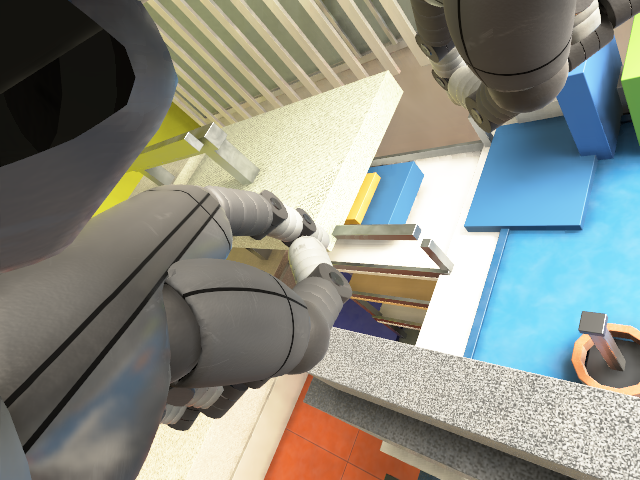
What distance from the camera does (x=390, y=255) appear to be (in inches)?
49.35

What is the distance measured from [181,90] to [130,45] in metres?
2.899

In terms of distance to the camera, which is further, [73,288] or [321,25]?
[321,25]

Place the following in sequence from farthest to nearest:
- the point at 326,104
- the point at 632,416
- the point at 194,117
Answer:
the point at 194,117 > the point at 326,104 > the point at 632,416

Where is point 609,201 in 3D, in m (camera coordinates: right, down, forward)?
(0.599, -0.080, 0.895)

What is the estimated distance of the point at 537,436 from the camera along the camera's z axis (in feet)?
1.410

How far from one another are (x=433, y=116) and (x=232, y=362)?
2.233m

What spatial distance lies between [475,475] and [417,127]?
197.3cm

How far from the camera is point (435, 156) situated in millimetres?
1359

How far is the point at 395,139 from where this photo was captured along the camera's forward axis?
7.938ft

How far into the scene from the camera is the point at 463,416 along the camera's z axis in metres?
0.486

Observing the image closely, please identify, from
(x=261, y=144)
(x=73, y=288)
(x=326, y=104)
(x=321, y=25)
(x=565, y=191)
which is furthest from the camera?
(x=321, y=25)

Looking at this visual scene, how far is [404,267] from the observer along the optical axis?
3.775 feet

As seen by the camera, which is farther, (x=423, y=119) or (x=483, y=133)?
(x=423, y=119)

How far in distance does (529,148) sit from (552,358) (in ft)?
1.752

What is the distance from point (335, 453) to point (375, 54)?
1699 mm

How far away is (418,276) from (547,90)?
1070mm

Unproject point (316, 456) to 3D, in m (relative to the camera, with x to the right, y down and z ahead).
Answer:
(-0.016, 0.963, 1.922)

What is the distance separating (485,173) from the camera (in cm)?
112.5

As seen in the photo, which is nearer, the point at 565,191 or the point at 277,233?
the point at 277,233

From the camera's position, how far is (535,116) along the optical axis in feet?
3.622

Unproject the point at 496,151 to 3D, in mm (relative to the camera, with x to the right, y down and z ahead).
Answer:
(466, -234, 1142)

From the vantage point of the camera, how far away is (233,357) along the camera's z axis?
80 millimetres
